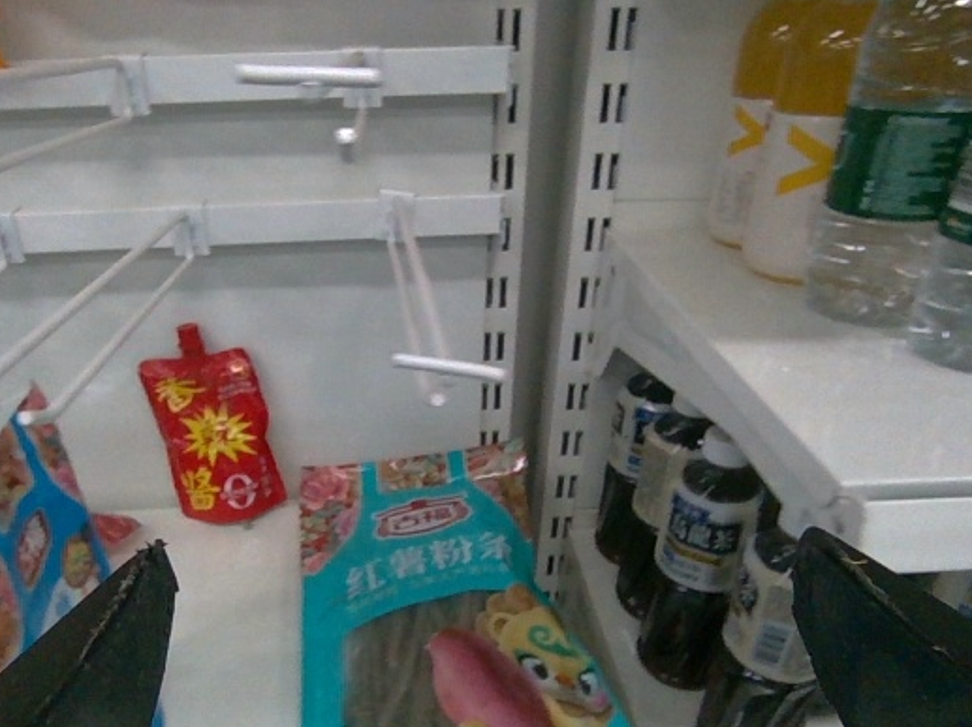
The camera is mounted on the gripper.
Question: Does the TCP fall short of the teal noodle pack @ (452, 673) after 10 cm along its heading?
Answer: yep

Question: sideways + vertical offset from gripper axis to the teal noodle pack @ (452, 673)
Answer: right by 1.8 cm, down by 29.7 cm

